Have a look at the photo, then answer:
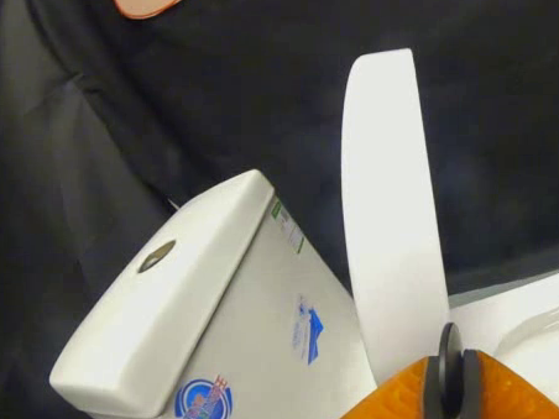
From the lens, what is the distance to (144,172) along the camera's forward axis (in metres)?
1.155

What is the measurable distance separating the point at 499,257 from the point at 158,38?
3.897 ft

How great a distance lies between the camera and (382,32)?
0.796 meters

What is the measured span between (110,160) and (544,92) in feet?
3.807

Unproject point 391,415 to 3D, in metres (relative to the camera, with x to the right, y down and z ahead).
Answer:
(0.026, 0.068, 0.100)

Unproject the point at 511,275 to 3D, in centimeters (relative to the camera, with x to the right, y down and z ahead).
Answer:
(67.1, 23.4, 104.3)

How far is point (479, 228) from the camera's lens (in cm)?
100.0

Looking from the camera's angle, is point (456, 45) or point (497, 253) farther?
point (497, 253)

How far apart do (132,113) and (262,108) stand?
16.42 inches

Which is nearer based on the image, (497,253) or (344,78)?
(344,78)

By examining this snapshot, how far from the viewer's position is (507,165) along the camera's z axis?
874 millimetres

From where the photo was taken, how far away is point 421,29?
30.14 inches

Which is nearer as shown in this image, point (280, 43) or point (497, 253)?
point (280, 43)

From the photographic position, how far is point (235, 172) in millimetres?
1120

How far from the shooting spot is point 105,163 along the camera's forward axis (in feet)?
3.570

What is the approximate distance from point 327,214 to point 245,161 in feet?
0.909

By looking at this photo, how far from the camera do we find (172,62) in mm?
989
